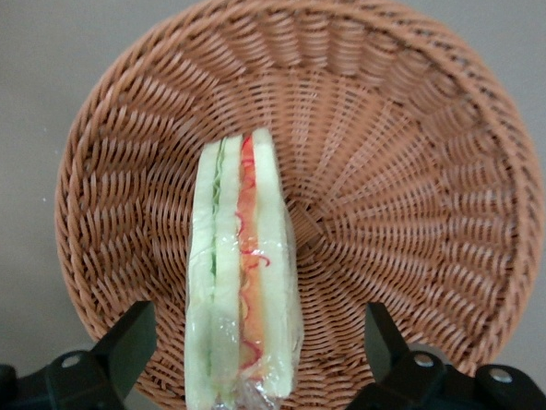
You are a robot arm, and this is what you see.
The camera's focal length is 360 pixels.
### Where in the image can you see the reddish-brown wicker basket?
(425, 152)

